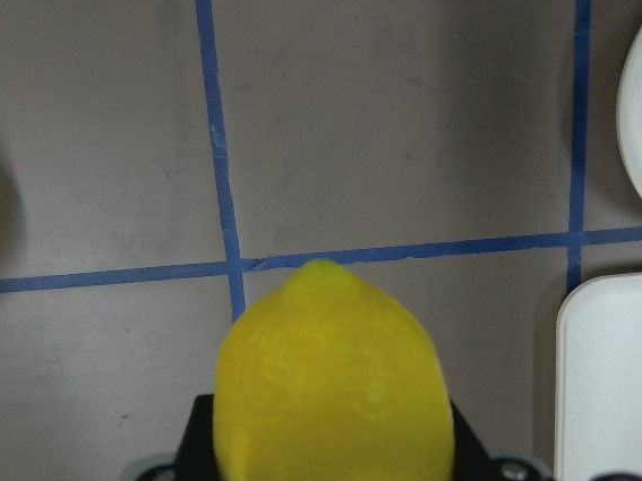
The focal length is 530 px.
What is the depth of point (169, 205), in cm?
35.5
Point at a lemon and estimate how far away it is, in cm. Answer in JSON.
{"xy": [333, 405], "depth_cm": 10.5}
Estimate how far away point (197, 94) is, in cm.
33.8
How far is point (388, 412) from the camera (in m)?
0.11
